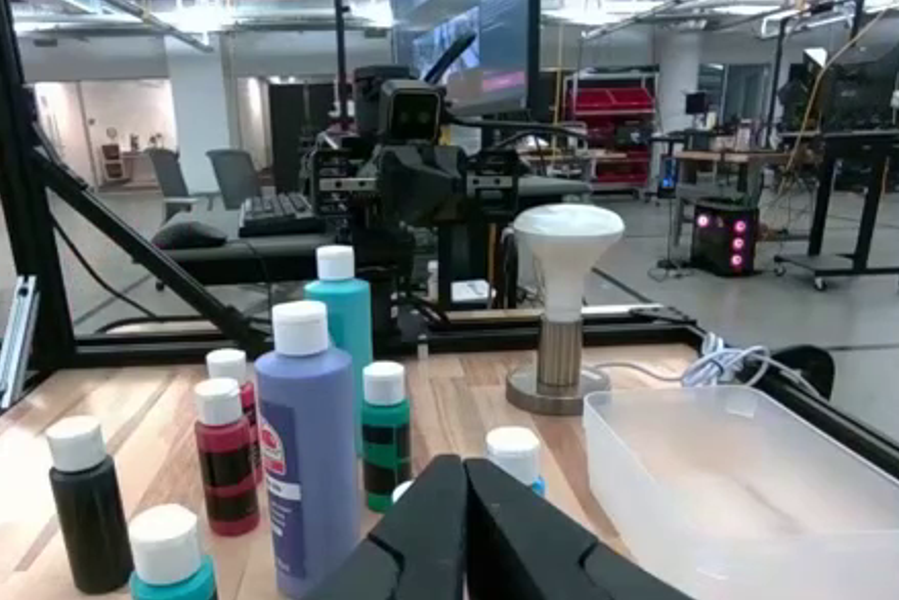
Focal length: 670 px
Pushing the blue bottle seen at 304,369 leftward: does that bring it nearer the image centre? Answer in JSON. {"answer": "no"}
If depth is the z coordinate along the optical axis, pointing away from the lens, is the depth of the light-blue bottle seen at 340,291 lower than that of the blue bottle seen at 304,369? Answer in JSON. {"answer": "no"}
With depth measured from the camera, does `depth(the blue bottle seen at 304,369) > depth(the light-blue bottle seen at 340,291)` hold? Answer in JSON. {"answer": "no"}
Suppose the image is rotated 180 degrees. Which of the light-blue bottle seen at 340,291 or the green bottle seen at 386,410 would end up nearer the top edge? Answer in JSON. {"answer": "the green bottle"}
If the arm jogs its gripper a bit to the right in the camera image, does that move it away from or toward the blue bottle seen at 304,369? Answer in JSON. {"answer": "away from"}
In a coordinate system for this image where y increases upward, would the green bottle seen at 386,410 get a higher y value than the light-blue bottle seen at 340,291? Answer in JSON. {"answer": "no"}
